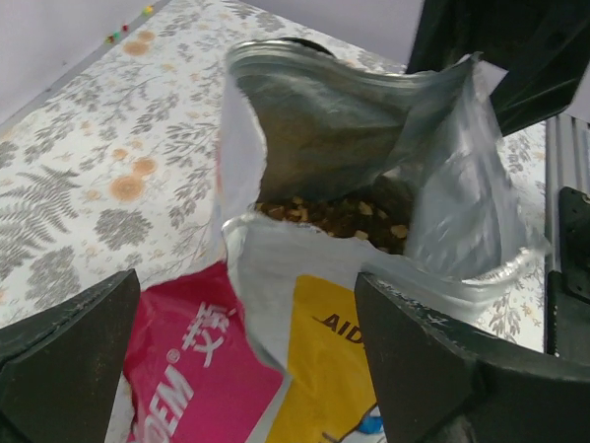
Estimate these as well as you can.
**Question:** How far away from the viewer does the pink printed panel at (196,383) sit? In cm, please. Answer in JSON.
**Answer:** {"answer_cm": 23.1}

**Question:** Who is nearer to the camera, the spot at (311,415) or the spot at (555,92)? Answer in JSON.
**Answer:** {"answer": "spot at (311,415)"}

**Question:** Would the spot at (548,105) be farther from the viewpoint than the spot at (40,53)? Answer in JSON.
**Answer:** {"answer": false}

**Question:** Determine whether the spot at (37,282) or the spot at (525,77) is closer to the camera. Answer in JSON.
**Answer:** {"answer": "spot at (525,77)"}

